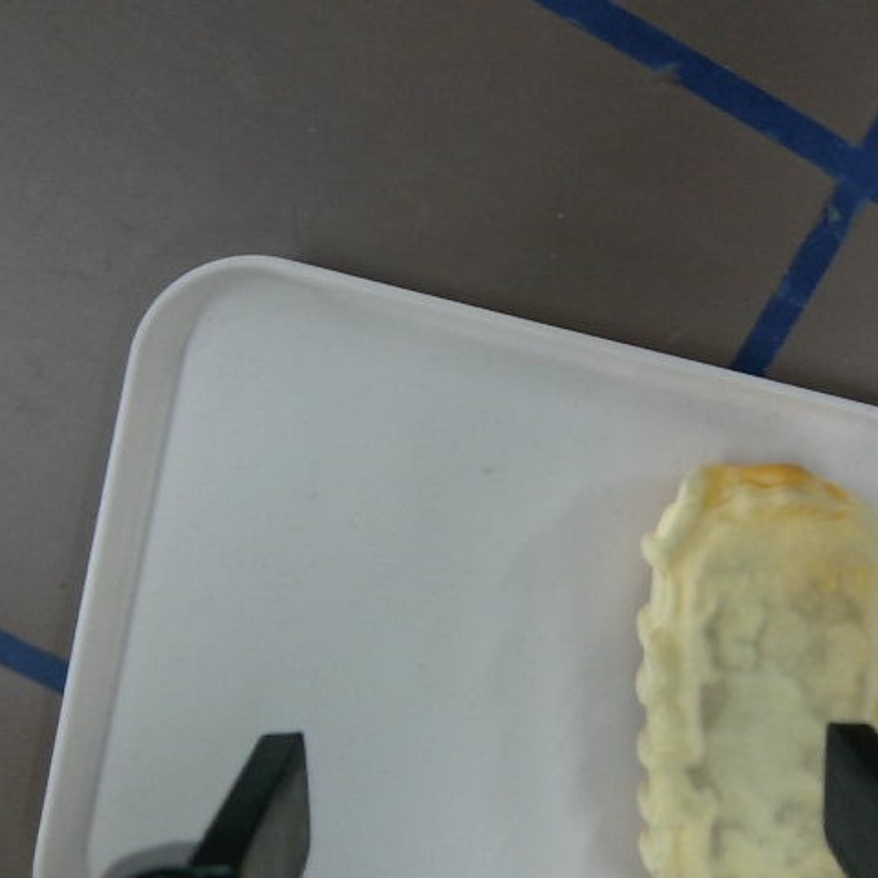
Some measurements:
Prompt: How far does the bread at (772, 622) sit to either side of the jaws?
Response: Should be 2.3 inches to the right.

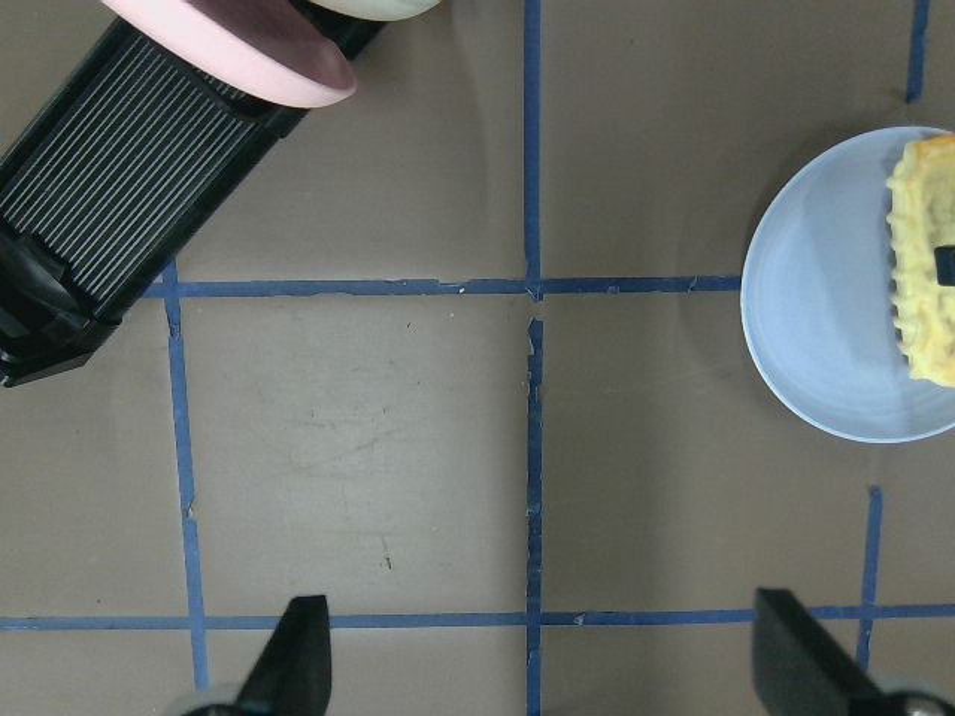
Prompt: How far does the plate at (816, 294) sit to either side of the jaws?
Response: Should be 8.2 inches to the right.

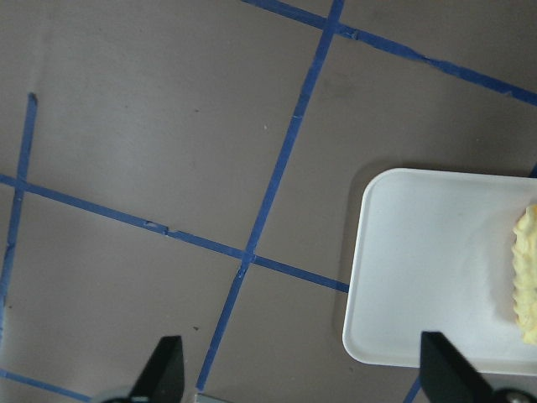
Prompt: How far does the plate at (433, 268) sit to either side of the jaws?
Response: Should be 6.2 inches to the right.

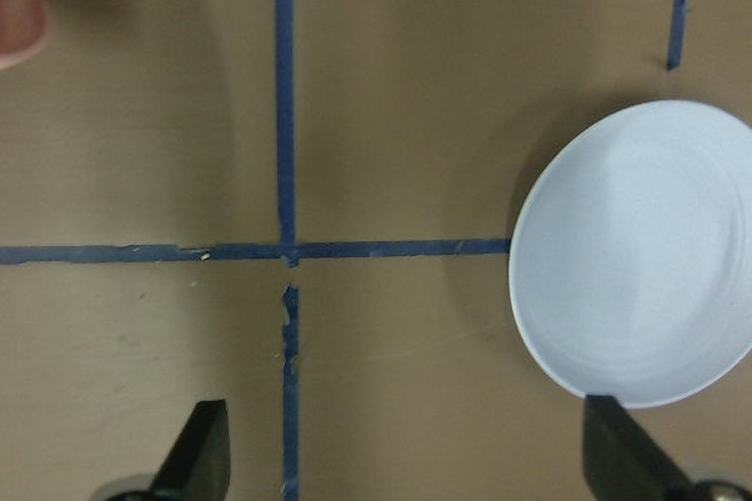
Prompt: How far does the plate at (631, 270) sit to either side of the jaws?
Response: Should be 6.7 inches to the right.

